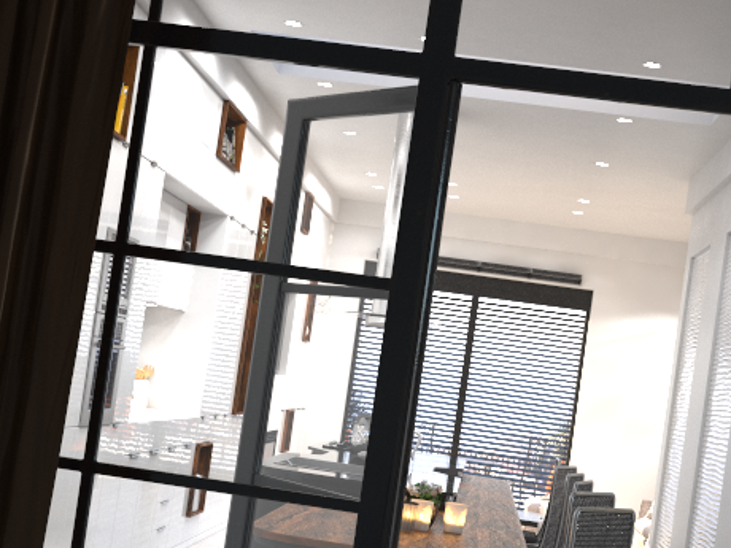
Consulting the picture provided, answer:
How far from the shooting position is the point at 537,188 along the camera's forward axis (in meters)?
13.1

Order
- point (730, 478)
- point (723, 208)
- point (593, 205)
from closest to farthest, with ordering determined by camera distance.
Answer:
1. point (730, 478)
2. point (723, 208)
3. point (593, 205)

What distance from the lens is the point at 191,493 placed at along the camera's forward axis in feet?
10.6

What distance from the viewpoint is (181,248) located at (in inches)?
129

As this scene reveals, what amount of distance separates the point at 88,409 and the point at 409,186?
907mm

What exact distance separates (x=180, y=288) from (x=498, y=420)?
12961 mm

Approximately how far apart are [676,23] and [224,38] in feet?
3.39

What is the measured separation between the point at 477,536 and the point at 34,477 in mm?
3370

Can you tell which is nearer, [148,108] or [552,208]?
[148,108]

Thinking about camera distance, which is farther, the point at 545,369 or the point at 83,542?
the point at 545,369

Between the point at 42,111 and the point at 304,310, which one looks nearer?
the point at 42,111

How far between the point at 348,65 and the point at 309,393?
0.76 meters

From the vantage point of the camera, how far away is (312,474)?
10.5 ft

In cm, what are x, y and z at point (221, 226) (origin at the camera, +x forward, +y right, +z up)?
(328, -33, 11)

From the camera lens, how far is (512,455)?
15.9m

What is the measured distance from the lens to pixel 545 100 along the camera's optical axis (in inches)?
372

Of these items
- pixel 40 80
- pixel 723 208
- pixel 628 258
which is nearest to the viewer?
pixel 40 80

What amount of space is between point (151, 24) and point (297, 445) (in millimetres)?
1041

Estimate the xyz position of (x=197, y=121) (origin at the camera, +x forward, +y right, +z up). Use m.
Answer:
(3.30, -0.39, 0.35)

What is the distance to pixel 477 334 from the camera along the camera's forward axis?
1593cm

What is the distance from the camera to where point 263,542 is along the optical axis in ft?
10.5

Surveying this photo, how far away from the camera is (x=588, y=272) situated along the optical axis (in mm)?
15665

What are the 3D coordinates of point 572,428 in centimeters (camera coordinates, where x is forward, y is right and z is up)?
(1567, 231, -172)
